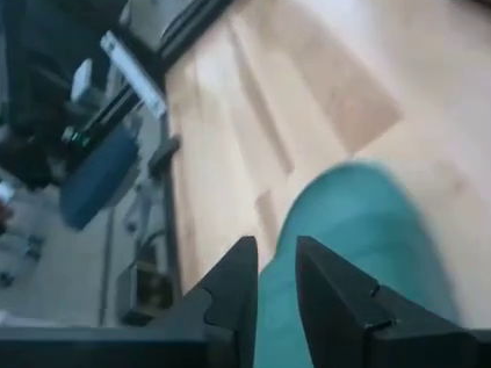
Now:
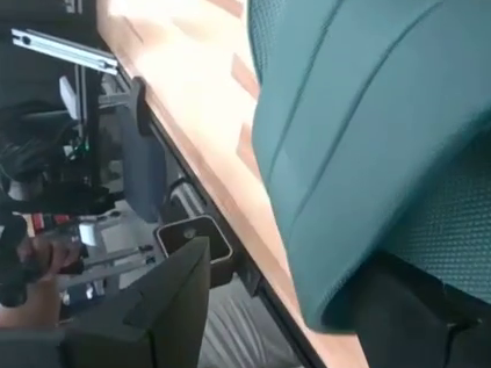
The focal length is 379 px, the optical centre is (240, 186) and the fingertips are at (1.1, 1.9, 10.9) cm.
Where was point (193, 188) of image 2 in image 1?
[166, 244]
